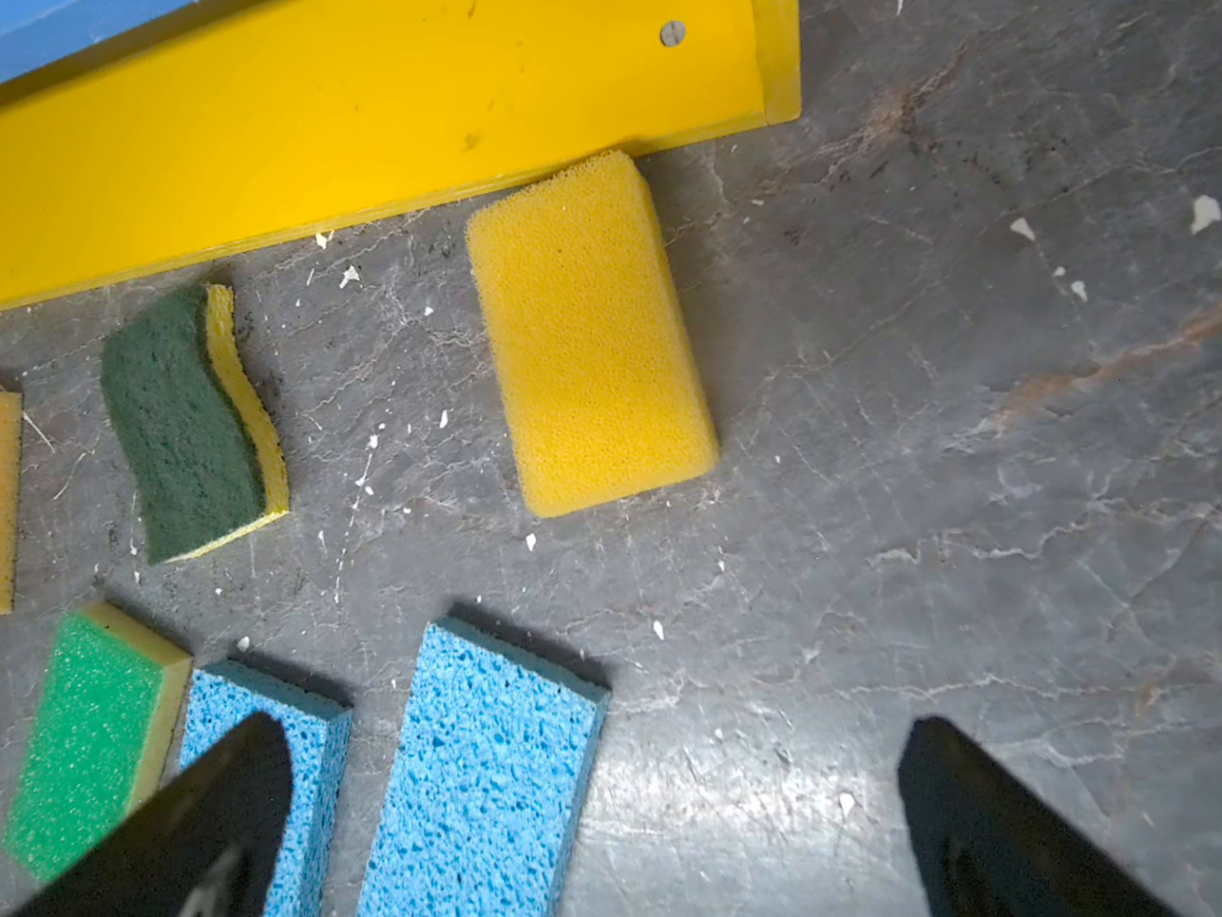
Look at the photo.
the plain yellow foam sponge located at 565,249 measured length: 112 mm.
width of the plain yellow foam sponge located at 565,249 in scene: 71 mm.
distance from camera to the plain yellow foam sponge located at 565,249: 235 mm.
